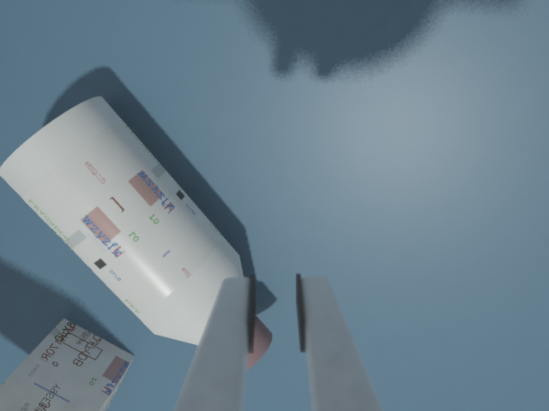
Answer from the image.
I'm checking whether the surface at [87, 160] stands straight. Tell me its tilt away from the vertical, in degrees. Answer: About 45°
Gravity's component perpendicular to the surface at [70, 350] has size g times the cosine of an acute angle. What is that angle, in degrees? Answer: About 90°
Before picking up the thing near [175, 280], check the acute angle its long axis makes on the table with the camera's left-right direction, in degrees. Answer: About 51°
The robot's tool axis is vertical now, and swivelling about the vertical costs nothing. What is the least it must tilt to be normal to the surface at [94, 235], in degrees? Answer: About 6°
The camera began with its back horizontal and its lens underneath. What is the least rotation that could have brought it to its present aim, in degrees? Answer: About 27°
